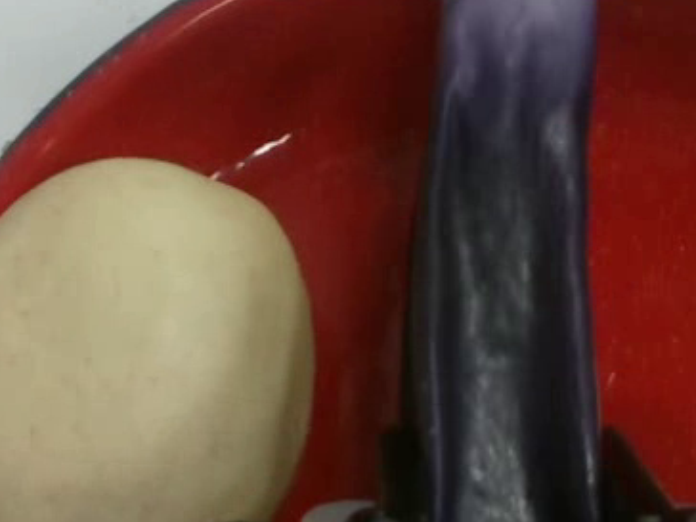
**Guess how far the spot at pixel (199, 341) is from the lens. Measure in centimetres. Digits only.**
18.5

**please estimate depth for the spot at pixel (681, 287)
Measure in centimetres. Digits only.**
23.8

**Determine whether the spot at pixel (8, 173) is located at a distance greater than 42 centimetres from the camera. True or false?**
false

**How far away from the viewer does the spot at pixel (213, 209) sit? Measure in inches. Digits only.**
7.8

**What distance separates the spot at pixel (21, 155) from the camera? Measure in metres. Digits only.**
0.220

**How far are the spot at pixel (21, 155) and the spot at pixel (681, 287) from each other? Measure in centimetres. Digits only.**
13.3

